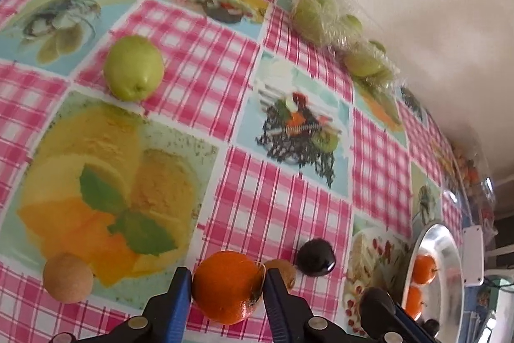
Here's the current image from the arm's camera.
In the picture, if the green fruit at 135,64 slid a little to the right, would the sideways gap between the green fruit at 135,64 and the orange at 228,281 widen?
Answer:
No.
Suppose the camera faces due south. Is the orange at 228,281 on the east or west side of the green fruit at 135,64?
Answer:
West.
